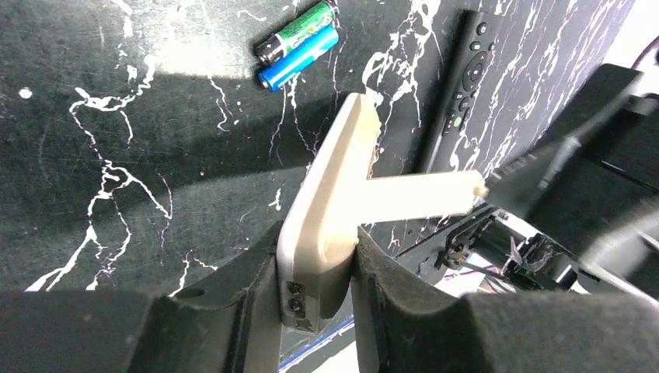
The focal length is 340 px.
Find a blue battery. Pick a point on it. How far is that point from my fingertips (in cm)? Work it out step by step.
Where the fingertips would meet: at (318, 229), depth ≈ 14.9 cm
Blue battery: at (275, 75), depth ≈ 15.0 cm
Forward = object depth - fingertip depth = 15.0 - 14.9 = 0.1 cm
Right of the fingertips ≈ -1.9 cm
Down from the fingertips ≈ -6.9 cm
Straight-line distance = sqrt(forward^2 + right^2 + down^2) = sqrt(0.1^2 + (-1.9)^2 + (-6.9)^2) = 7.2 cm
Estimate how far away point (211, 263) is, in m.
0.195
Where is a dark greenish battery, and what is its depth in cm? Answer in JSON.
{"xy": [321, 15], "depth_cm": 15.0}
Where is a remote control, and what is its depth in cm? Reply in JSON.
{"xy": [470, 61], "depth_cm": 24.1}
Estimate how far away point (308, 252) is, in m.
0.097
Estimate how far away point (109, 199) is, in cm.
13.8
